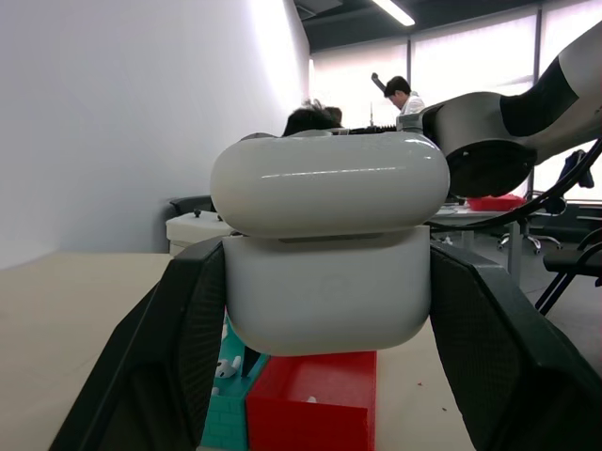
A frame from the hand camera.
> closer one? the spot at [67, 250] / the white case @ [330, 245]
The white case @ [330, 245].
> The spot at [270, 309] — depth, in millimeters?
87 mm.
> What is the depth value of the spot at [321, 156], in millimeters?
79 mm.
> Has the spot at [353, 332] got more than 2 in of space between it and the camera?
Yes.
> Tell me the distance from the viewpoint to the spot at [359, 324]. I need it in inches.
3.4 in.
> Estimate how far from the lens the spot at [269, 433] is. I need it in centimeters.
22.6 cm.
